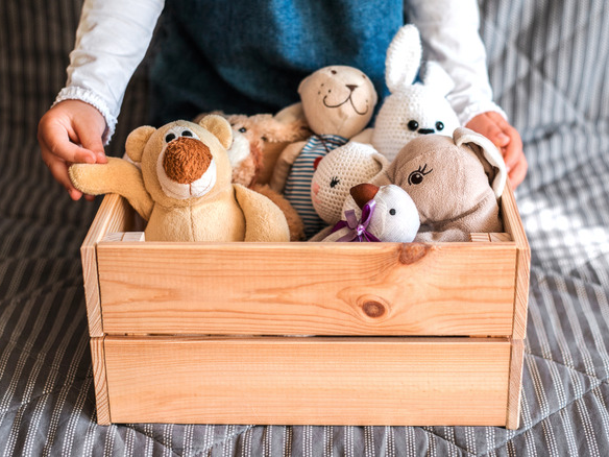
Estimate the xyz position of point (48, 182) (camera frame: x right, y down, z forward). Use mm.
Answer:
(-431, -78, 1240)

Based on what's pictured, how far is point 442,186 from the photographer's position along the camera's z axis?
72cm

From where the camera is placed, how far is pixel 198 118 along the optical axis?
100 centimetres

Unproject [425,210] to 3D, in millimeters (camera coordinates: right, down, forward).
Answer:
(122, -18, 736)

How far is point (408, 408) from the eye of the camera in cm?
72

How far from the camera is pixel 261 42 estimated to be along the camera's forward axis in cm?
100

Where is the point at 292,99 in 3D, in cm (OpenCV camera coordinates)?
(-2, -18, 105)

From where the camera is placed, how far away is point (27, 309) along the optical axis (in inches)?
36.4

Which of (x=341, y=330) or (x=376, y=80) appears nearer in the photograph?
(x=341, y=330)

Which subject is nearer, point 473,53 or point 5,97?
point 473,53

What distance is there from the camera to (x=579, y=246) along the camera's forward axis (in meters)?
1.05

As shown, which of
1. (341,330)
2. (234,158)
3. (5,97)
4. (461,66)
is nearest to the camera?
(341,330)

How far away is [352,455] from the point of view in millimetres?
702

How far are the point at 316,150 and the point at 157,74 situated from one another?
1.09 ft

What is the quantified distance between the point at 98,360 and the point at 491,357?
1.21 feet

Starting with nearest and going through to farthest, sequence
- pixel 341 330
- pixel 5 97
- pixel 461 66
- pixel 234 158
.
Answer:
1. pixel 341 330
2. pixel 234 158
3. pixel 461 66
4. pixel 5 97

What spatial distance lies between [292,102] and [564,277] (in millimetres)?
445

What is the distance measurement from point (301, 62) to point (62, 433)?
1.85 ft

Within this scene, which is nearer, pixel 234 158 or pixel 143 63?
pixel 234 158

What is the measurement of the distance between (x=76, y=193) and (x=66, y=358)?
0.64ft

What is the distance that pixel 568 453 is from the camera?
0.71 metres

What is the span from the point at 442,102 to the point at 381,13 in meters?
0.20

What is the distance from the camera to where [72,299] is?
94 centimetres
